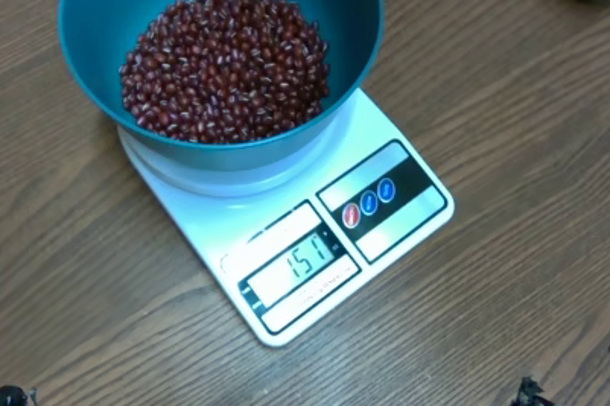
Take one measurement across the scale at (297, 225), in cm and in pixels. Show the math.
Physical size: about 15.1 cm
Opposite edges: (191, 245), (377, 108)
Apparent size = sqrt((377 - 191)^2 + (245 - 108)^2) = 231 px
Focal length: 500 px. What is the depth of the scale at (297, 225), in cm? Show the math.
Depth = focal length * physical size / apparent size = 500 * 15.1 / 231 = 32.7 cm
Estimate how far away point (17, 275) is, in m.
0.311
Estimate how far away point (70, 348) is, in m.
0.297
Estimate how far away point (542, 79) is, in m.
0.363
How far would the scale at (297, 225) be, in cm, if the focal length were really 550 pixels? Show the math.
Depth = focal length * physical size / apparent size = 550 * 15.1 / 231 = 36.0 cm
